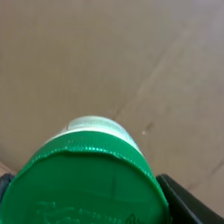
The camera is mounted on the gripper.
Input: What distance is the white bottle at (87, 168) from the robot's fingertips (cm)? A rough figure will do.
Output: 3
